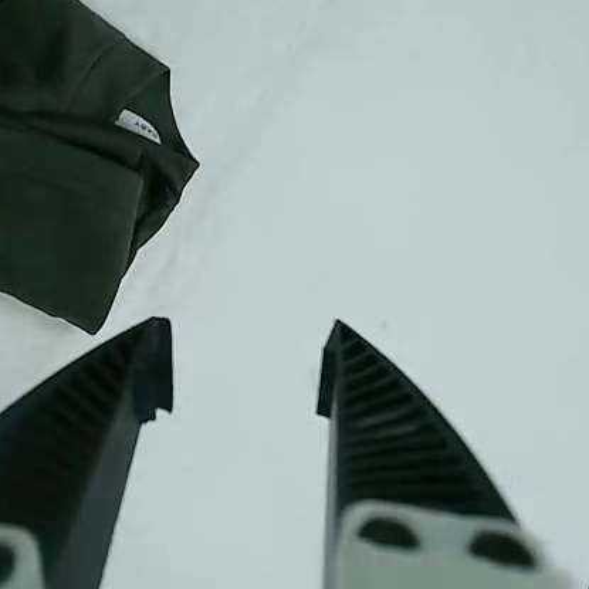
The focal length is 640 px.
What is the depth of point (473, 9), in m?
0.340
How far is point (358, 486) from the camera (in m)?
0.085
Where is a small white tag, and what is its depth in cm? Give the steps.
Location: (131, 121)
Opposite edges: (119, 116), (158, 133)
Apparent size = √((158 − 119)² + (133 − 116)²) = 43 px
Actual size ≈ 1.8 cm
Depth = focal length × actual size / apparent size = 640 × 1.8 / 43 = 26.8 cm
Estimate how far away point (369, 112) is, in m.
0.324
